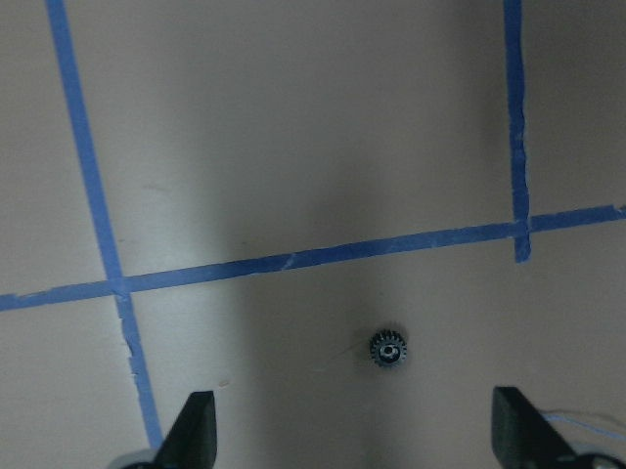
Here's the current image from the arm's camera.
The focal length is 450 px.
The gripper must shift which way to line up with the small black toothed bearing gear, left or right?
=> Right
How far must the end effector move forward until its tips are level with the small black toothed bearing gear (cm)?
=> About 11.5 cm
